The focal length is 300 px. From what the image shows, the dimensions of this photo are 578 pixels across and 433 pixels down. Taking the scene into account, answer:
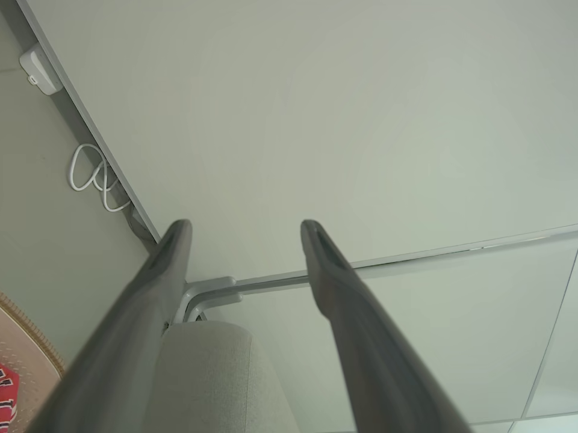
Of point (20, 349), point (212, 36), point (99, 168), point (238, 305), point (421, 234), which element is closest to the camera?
point (20, 349)

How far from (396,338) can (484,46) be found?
0.742 meters

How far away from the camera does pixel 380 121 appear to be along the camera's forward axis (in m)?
0.676

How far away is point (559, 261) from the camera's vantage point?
0.916m

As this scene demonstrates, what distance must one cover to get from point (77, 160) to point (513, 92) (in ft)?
3.316

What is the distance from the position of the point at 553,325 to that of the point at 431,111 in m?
0.952

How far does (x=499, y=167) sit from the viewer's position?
0.751m

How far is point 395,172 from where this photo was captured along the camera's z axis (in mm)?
752

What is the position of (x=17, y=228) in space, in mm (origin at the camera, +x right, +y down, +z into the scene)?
(-509, 23, 487)

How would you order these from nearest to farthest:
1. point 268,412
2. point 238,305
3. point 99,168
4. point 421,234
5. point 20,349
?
point 20,349, point 268,412, point 99,168, point 421,234, point 238,305

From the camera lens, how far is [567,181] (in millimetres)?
781

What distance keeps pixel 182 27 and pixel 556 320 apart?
1447mm

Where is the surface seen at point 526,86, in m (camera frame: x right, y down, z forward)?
(0.504, -0.277, 0.644)

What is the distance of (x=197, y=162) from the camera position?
2.338ft

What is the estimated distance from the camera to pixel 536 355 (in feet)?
3.876

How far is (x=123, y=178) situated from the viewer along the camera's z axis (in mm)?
730

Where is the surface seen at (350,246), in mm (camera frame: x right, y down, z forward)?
(179, 87, 882)

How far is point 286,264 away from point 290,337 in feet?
1.223

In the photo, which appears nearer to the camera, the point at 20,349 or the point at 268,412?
the point at 20,349

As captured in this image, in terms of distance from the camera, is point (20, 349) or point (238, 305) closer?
point (20, 349)

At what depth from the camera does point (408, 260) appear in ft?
3.020

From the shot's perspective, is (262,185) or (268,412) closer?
(268,412)

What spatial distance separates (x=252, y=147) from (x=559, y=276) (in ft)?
3.317
